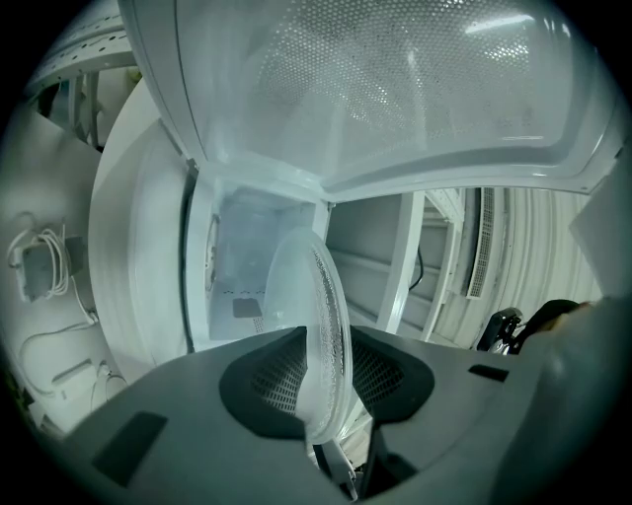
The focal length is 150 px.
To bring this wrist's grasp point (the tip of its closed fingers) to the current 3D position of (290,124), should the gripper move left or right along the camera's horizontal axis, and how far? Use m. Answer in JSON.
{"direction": "left", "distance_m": 0.036}

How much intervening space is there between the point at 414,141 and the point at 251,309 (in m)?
0.449

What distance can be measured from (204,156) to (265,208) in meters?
0.319

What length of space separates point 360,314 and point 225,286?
0.416 meters

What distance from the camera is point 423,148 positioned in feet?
0.301

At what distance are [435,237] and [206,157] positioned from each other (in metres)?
0.770

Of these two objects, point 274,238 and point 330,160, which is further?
point 274,238

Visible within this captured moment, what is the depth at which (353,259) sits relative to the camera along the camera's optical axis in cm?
40.2

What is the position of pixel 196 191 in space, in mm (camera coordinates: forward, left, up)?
(181, 194, 94)

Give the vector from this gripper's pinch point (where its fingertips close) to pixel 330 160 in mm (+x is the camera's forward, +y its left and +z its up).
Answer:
(43, -2, 158)

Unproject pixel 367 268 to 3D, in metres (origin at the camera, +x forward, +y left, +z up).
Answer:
(0.359, -0.115, -0.041)

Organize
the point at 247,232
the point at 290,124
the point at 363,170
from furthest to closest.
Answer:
the point at 247,232 > the point at 363,170 > the point at 290,124

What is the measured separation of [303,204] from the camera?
304mm

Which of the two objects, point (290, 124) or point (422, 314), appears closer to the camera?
point (290, 124)

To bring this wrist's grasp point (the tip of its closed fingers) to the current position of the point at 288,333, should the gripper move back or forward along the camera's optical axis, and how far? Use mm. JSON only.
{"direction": "back", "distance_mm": 27}

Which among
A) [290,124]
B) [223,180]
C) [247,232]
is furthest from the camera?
[247,232]

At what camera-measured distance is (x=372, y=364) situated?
0.225ft

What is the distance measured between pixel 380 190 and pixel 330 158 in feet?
0.251

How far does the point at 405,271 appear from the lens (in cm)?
29.4

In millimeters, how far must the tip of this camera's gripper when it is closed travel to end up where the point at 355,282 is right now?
293

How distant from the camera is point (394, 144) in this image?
10.3cm

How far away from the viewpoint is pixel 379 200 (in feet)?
1.139

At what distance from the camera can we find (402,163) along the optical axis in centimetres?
11.7

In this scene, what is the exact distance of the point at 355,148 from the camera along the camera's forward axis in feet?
0.409

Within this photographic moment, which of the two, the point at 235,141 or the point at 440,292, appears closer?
the point at 235,141

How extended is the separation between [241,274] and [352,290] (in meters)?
0.359

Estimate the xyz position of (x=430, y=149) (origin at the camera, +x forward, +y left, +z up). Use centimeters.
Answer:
(8.9, -8.6, 8.2)
